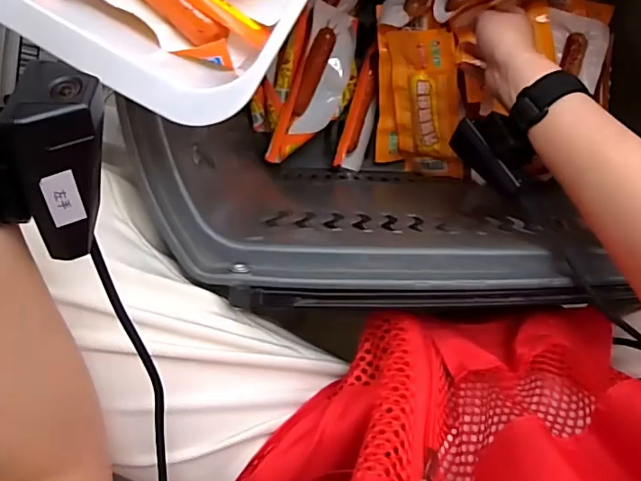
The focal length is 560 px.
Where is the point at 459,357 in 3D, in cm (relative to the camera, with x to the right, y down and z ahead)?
(9.6, 8.4, 37.9)

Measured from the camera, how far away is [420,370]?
1.102ft

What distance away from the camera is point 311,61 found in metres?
0.612

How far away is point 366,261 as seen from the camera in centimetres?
35.1

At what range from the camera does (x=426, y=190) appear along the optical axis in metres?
0.643

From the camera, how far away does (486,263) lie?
36.6 cm

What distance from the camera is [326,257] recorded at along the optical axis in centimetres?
35.3

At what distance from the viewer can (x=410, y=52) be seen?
567 millimetres

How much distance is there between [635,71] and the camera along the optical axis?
0.477 metres

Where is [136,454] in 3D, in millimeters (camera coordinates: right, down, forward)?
(-107, 124, 290)

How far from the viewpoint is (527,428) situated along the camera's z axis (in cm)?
26.5
